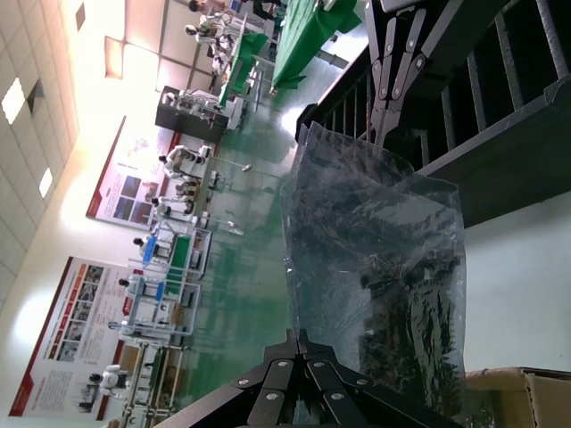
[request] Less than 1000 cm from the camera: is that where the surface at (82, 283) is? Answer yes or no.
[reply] Yes
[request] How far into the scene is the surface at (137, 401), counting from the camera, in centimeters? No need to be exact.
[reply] Close to 584 cm.
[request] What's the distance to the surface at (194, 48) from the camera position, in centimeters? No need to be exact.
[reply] Around 822 cm.
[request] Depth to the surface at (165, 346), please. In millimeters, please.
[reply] The camera is 6042 mm from the surface at (165, 346).
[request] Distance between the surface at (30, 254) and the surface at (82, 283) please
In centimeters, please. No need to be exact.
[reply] It comes to 111 cm.
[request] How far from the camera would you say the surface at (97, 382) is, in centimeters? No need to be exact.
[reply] That's 672 cm.
